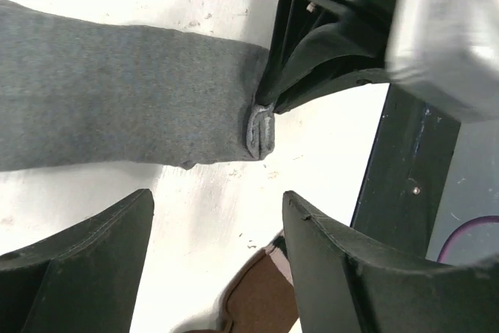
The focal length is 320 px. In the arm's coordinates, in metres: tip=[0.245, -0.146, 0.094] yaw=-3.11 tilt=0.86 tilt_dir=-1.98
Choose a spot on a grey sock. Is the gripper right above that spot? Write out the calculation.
Grey sock: pixel (49, 90)
Spot straight below the gripper: (164, 168)
Offset right in the picture ≈ -0.069 m
Offset up in the picture ≈ 0.052 m
Picture right, in the arm's axes = (cos(yaw), sin(yaw)) = (cos(-3.11), sin(-3.11)) = (-1.000, -0.032)
Picture up, in the arm's axes = (-sin(yaw), cos(yaw)) = (0.032, -1.000)
Move = offset right * picture right + offset up * picture up = -0.069 * (-1.000, -0.032) + 0.052 * (0.032, -1.000) = (0.071, -0.050) m
Target = tip + move = (0.245, -0.146) + (0.071, -0.050) = (0.316, -0.196) m
Length of the move = sqrt(0.071^2 + (-0.050)^2) = 0.087 m
Lined up (within 0.02 m)? 0.087 >= 0.02, so no
